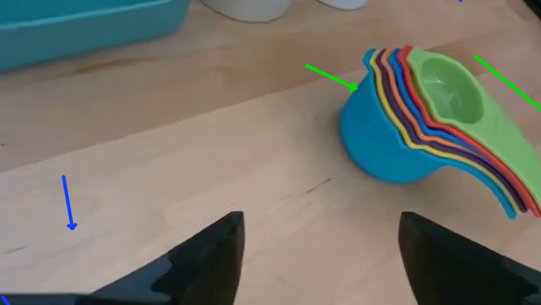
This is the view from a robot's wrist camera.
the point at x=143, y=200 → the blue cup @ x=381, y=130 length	142 mm
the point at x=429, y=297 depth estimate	83 mm
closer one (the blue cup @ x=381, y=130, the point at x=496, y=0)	the blue cup @ x=381, y=130
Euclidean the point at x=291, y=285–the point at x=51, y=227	122 mm
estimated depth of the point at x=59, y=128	183 mm
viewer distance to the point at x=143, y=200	179 mm
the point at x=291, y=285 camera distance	187 mm
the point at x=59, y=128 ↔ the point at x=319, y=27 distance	214 mm
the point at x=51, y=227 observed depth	158 mm
